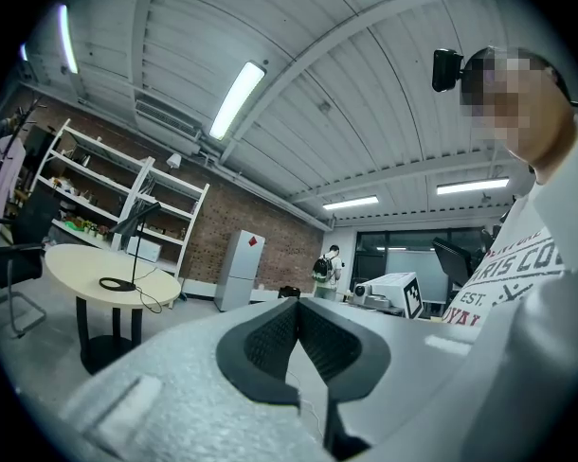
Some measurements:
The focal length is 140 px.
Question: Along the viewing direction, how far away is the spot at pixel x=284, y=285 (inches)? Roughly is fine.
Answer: 142 inches.

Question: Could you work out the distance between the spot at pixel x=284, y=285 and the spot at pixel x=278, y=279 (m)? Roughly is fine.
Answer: 0.28 meters.

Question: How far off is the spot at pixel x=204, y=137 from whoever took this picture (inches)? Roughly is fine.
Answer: 80 inches.

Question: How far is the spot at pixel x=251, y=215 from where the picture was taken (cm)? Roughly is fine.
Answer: 311 centimeters.

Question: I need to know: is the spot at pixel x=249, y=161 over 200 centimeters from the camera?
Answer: Yep.

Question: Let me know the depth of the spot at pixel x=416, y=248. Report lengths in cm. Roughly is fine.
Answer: 276 centimeters.

